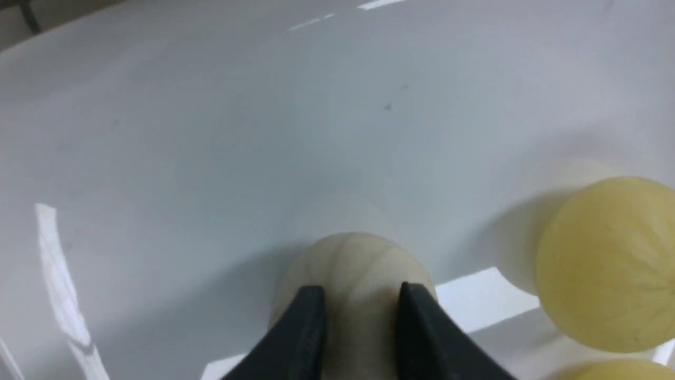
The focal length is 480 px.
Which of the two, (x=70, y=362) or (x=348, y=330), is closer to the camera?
(x=348, y=330)

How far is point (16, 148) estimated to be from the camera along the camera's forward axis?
0.382 feet

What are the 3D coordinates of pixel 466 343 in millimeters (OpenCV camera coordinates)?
(24, 28, 91)

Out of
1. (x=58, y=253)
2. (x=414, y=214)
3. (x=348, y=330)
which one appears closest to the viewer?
(x=348, y=330)

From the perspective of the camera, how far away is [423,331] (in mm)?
92

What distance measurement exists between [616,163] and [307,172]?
0.104 metres

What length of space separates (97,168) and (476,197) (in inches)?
4.35

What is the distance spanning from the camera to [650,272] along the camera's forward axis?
0.419ft

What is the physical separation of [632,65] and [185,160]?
13.5 centimetres

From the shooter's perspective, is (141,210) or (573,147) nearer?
(141,210)

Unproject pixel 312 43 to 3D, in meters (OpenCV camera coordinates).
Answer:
(-0.007, -0.040, 0.127)

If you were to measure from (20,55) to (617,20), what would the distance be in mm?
156

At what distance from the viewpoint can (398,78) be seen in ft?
0.447

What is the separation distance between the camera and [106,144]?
12.3 cm

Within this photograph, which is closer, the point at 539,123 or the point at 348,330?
the point at 348,330

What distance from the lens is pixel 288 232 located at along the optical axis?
142mm

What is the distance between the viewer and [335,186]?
0.462ft

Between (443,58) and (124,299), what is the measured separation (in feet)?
0.375

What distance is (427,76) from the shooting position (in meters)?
0.138

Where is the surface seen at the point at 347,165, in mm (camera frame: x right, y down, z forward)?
(2, -9, 140)

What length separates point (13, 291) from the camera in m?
0.126

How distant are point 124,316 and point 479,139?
0.386ft

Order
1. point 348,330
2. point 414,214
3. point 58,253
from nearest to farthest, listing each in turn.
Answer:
1. point 348,330
2. point 58,253
3. point 414,214
